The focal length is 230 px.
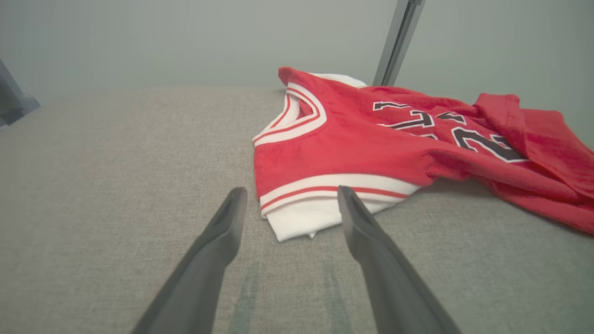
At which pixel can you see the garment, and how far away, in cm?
[371,148], 18.8 cm

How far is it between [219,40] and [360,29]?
34.8 centimetres

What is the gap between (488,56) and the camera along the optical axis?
2.104ft

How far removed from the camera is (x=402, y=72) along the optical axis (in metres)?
0.661

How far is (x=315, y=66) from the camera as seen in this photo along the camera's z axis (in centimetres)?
61.0

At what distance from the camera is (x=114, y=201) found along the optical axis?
174mm

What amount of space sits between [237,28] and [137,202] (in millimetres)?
512

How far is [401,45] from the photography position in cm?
60.9

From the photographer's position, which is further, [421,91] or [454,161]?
[421,91]

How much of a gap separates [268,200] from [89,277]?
0.397ft

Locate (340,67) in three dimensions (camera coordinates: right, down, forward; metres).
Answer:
(0.121, -0.303, 0.621)

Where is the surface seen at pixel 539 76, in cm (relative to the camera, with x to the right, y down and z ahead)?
(78.7, -32.7, 69.2)

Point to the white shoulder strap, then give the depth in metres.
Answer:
[306, 218], 0.160 metres

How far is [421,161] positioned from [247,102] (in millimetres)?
233

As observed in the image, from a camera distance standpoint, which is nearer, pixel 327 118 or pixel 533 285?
pixel 533 285

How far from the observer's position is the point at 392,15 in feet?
1.805

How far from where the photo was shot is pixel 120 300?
12.7 centimetres

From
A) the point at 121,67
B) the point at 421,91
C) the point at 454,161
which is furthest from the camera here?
the point at 421,91

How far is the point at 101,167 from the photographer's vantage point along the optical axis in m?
0.200
